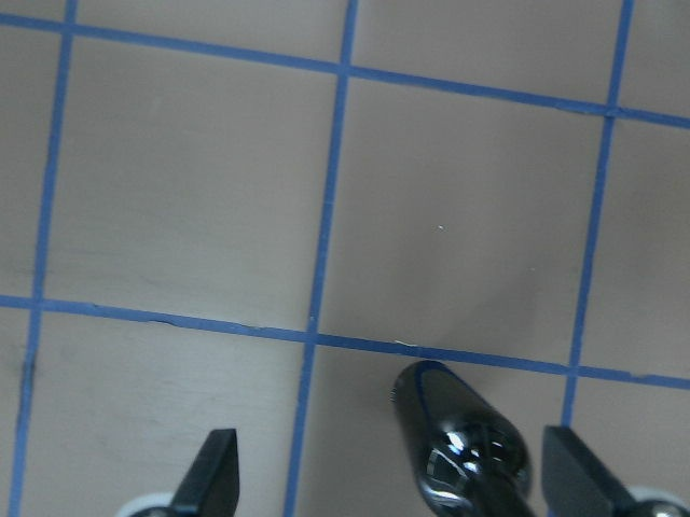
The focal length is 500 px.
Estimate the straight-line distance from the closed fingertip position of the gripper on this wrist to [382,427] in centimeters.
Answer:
31.2

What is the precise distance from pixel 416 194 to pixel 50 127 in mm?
331

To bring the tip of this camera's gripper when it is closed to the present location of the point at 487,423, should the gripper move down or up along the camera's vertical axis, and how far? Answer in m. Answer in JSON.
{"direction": "down", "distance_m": 0.055}

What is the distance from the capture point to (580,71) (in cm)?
45.7

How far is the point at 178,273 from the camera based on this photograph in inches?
17.59

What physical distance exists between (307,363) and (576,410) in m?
0.253

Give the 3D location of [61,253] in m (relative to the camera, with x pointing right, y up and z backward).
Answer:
(-0.256, 0.004, -0.443)

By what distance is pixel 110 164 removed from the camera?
0.443 meters

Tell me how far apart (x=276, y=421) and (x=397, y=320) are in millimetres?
143

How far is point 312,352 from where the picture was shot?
1.484 feet

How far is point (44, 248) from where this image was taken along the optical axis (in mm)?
442

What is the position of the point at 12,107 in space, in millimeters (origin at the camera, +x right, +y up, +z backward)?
(-298, 133, -439)

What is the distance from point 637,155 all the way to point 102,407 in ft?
1.768

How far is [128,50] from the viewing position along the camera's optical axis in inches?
17.37

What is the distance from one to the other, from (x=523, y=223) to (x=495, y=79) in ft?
0.440

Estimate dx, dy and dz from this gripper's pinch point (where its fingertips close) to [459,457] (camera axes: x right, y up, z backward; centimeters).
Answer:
(6.1, -7.4, -17.1)

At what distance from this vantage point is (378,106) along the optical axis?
45.1 cm

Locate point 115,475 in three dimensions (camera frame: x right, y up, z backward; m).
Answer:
(-0.211, -0.197, -0.448)

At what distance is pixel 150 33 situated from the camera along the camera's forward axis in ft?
1.448

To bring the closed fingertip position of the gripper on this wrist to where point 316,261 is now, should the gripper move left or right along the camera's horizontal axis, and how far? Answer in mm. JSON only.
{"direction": "left", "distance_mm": 42}

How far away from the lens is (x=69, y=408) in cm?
44.5

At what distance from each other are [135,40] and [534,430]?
1.657ft
